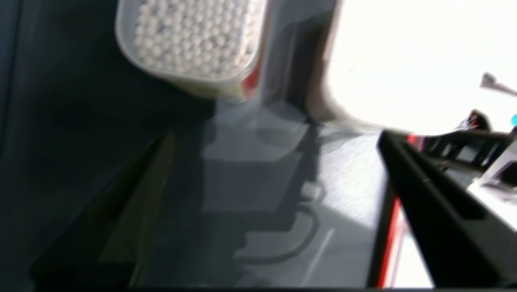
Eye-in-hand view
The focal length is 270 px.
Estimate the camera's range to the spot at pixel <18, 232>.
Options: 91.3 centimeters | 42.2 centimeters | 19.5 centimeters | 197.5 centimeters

19.5 centimeters

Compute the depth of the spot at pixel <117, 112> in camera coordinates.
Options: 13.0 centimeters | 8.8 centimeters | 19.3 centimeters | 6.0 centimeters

19.3 centimeters

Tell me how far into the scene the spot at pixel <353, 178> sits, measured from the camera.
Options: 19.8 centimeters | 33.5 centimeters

19.8 centimeters

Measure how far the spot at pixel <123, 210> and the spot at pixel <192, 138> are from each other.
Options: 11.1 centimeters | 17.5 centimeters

11.1 centimeters

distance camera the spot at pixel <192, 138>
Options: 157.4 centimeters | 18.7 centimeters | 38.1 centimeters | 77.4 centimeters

18.7 centimeters

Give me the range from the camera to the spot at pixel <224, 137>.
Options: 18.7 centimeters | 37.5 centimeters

18.7 centimeters

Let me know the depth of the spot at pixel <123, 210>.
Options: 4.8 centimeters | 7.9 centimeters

7.9 centimeters

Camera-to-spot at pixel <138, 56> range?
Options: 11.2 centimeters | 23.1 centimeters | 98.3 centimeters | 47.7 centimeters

11.2 centimeters

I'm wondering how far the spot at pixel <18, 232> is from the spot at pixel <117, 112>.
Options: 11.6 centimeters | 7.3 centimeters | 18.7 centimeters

11.6 centimeters

